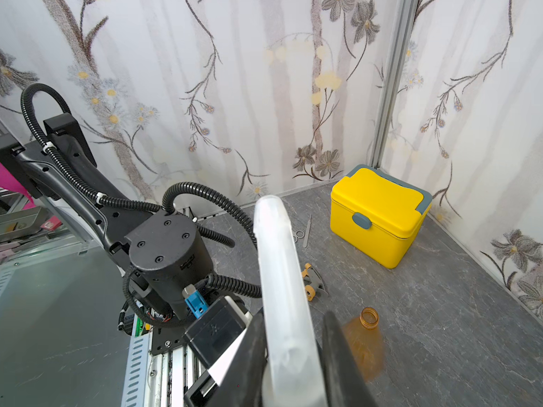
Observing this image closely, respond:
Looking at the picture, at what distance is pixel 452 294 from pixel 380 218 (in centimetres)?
24.5

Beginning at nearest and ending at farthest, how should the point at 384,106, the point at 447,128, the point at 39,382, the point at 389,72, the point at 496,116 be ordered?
the point at 496,116
the point at 39,382
the point at 447,128
the point at 389,72
the point at 384,106

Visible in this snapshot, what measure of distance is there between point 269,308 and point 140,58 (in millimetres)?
662

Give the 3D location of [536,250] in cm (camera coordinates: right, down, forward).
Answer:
(57.2, 9.6, 47.1)

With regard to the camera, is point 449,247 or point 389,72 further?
point 389,72

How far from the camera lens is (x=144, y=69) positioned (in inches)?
22.72

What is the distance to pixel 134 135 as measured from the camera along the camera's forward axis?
0.663 m

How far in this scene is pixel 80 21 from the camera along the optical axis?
50.6 centimetres

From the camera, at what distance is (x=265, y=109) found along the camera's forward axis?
697 millimetres

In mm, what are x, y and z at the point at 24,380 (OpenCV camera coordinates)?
(-497, 333, 533)

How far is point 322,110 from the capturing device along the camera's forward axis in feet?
2.425

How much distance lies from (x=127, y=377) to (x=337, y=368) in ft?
1.971

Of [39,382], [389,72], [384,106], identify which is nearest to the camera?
[39,382]

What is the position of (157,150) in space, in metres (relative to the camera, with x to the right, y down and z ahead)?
(-0.323, -0.142, 0.704)

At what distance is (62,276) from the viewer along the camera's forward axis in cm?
70.8

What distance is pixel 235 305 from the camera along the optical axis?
161mm

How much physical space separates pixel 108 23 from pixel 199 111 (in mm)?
236

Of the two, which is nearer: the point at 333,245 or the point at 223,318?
the point at 223,318

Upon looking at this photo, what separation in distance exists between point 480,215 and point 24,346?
1.115 meters

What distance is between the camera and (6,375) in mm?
544

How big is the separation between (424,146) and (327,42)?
403 mm

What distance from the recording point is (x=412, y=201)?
545 millimetres
